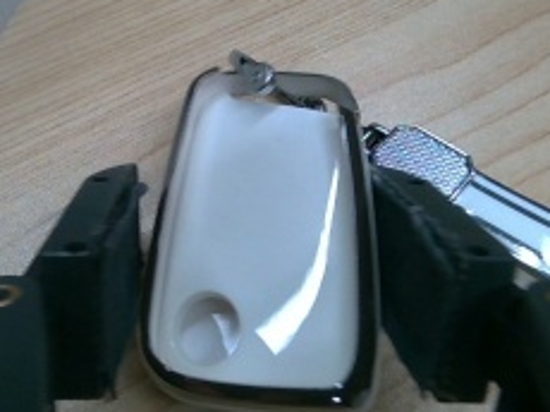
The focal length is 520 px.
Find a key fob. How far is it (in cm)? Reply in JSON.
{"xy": [259, 319], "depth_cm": 7.6}
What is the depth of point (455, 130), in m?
0.126
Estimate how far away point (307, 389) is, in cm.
7.0
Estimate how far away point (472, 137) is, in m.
0.125
